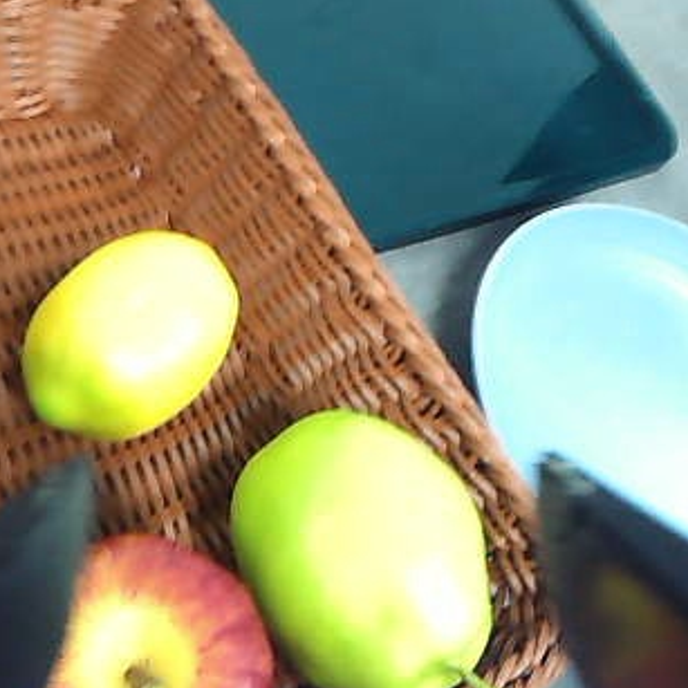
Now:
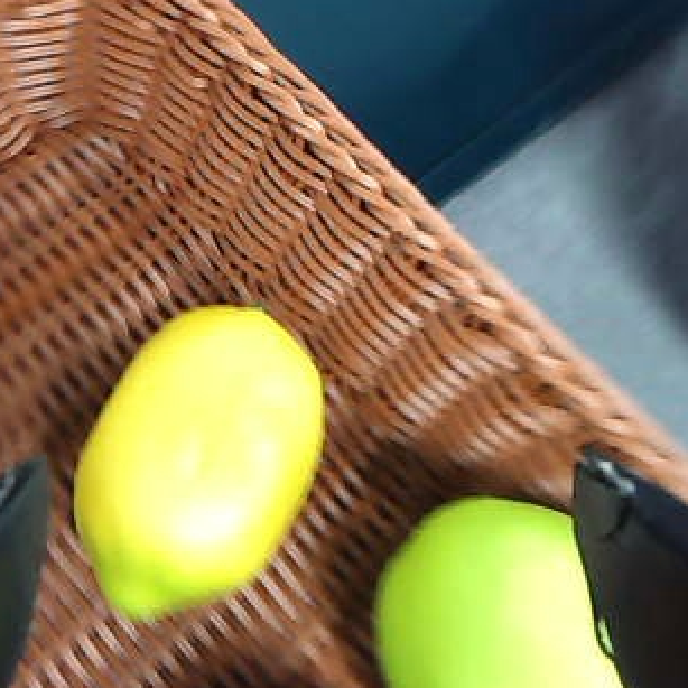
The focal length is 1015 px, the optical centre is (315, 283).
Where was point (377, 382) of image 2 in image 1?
[272, 348]
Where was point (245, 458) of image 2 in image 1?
[176, 324]
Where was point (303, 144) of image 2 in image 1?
[266, 147]
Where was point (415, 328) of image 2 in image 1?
[315, 303]
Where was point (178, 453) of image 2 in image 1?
[127, 303]
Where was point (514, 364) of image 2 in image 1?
[384, 336]
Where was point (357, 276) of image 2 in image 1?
[279, 258]
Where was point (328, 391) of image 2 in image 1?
[230, 349]
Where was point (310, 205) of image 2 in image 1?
[257, 197]
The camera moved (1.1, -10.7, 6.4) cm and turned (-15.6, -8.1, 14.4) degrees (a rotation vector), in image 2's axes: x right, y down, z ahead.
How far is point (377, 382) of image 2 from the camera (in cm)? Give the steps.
In image 1: (272, 348)
Lens distortion: small
Without the rotation = (272, 348) rotated by (15.6, 8.1, -14.4) degrees = (398, 61)
Parallax in y = 61 - 382 = -321 px
Pixels from centre = 61 - 283 = -222 px
Depth = (focal length * move down - pixels from centre * move ahead) / parallax = (1015 * (-10.7) - (-222) * 6.4) / (-321) = (-10860.5 - (-1420.8)) / (-321) = -9439.7 / (-321) = 29.4 cm
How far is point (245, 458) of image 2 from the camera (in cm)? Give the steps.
In image 1: (176, 324)
Lens distortion: small
Without the rotation = (176, 324) rotated by (15.6, 8.1, -14.4) degrees = (298, 63)
Parallax in y = 63 - 458 = -395 px
Pixels from centre = 63 - 283 = -220 px
Depth = (focal length * move down - pixels from centre * move ahead) / parallax = (1015 * (-10.7) - (-220) * 6.4) / (-395) = (-10860.5 - (-1408)) / (-395) = -9452.5 / (-395) = 23.9 cm
